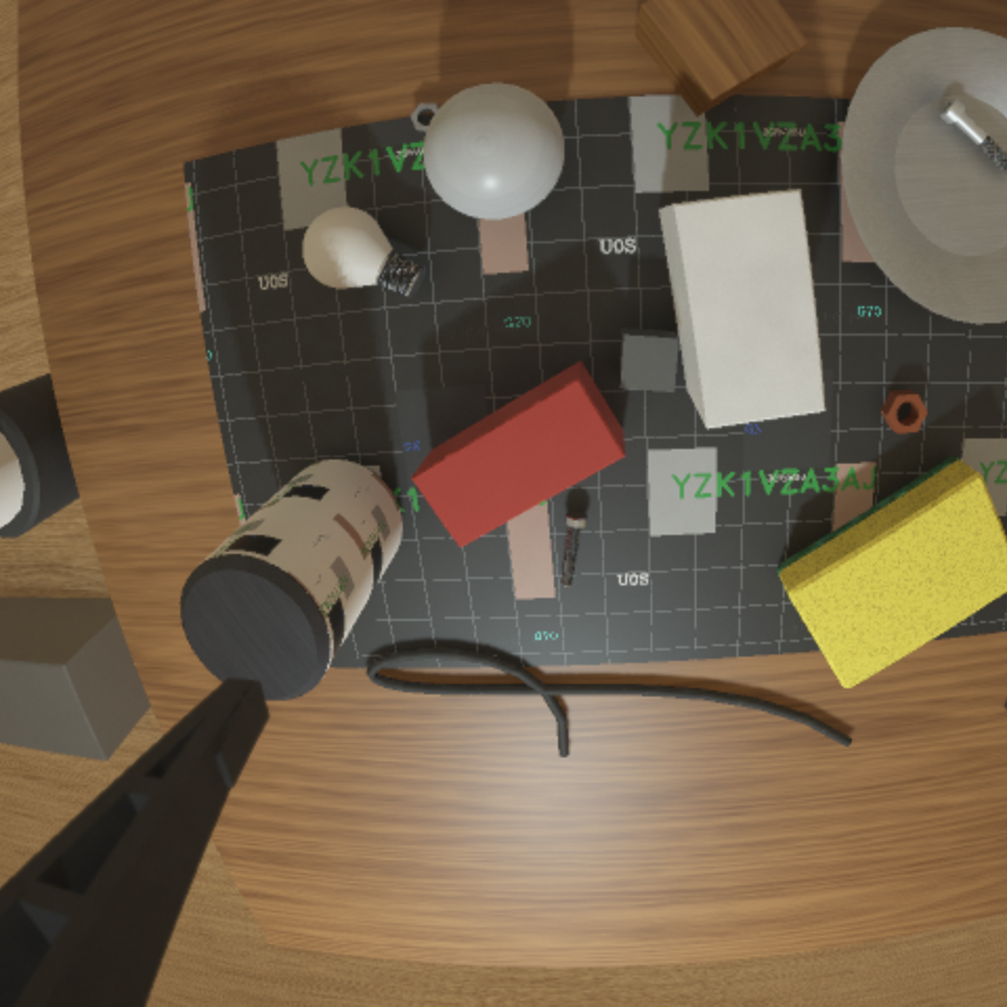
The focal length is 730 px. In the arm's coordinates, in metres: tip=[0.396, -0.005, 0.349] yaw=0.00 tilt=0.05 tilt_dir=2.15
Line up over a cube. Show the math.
Cube: pixel (649, 359)
Spot straight below the gripper: (617, 359)
Gap right in the picture ≈ 0.013 m
Gap up in the picture ≈ 0.004 m
Picture right, in the arm's axes = (cos(yaw), sin(yaw)) = (cos(0.00), sin(0.00)) = (1.000, 0.000)
Picture up, in the arm's axes = (-sin(yaw), cos(yaw)) = (0.000, 1.000)
Move = gap right * picture right + gap up * picture up = 0.013 * (1.000, 0.000) + 0.004 * (0.000, 1.000) = (0.013, 0.004) m
Goal = tip + move = (0.396, -0.005) + (0.013, 0.004) = (0.409, -0.001) m
Length of the move = sqrt(0.013^2 + 0.004^2) = 0.014 m
Lined up to begin with (within 0.02 m)? 0.014 < 0.02, so yes
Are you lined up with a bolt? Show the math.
Bolt: pixel (571, 544)
Spot straight below the gripper: (617, 359)
Gap right in the picture ≈ -0.021 m
Gap up in the picture ≈ -0.092 m
Picture right, in the arm's axes = (cos(yaw), sin(yaw)) = (cos(0.00), sin(0.00)) = (1.000, 0.000)
Picture up, in the arm's axes = (-sin(yaw), cos(yaw)) = (0.000, 1.000)
Move = gap right * picture right + gap up * picture up = -0.021 * (1.000, 0.000) + (-0.092) * (0.000, 1.000) = (-0.021, -0.092) m
Goal = tip + move = (0.396, -0.005) + (-0.021, -0.092) = (0.375, -0.097) m
Length of the move = sqrt((-0.021)^2 + (-0.092)^2) = 0.094 m
Lined up (within 0.02 m)? 0.094 >= 0.02, so no
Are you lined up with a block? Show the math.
Block: pixel (521, 456)
Spot straight below the gripper: (617, 359)
Gap right in the picture ≈ -0.041 m
Gap up in the picture ≈ -0.036 m
Picture right, in the arm's axes = (cos(yaw), sin(yaw)) = (cos(0.00), sin(0.00)) = (1.000, 0.000)
Picture up, in the arm's axes = (-sin(yaw), cos(yaw)) = (0.000, 1.000)
Move = gap right * picture right + gap up * picture up = -0.041 * (1.000, 0.000) + (-0.036) * (0.000, 1.000) = (-0.041, -0.036) m
Goal = tip + move = (0.396, -0.005) + (-0.041, -0.036) = (0.355, -0.041) m
Length of the move = sqrt((-0.041)^2 + (-0.036)^2) = 0.055 m
Lined up (within 0.02 m)? 0.055 >= 0.02, so no
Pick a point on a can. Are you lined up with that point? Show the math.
Can: pixel (292, 580)
Spot straight below the gripper: (617, 359)
Gap right in the picture ≈ -0.119 m
Gap up in the picture ≈ -0.058 m
Picture right, in the arm's axes = (cos(yaw), sin(yaw)) = (cos(0.00), sin(0.00)) = (1.000, 0.000)
Picture up, in the arm's axes = (-sin(yaw), cos(yaw)) = (0.000, 1.000)
Move = gap right * picture right + gap up * picture up = -0.119 * (1.000, 0.000) + (-0.058) * (0.000, 1.000) = (-0.119, -0.058) m
Goal = tip + move = (0.396, -0.005) + (-0.119, -0.058) = (0.277, -0.063) m
Length of the move = sqrt((-0.119)^2 + (-0.058)^2) = 0.132 m
Lined up (within 0.02 m)? 0.132 >= 0.02, so no
